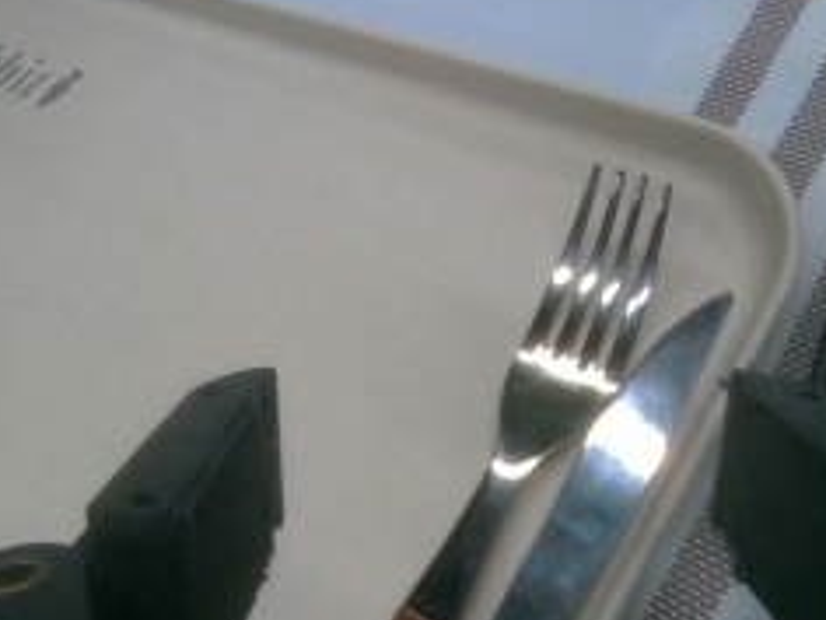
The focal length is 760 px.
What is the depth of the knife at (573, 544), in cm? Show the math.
Real span ~ 1.4 cm
Endpoints: (545, 528), (606, 563)
Apparent span = sqrt((606 - 545)**2 + (563 - 528)**2) = 70 px
Depth = focal length * real span / apparent span = 760 * 1.4 / 70 = 15.2 cm
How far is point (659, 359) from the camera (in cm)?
17.0
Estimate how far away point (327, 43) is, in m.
0.234
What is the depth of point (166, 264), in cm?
22.5
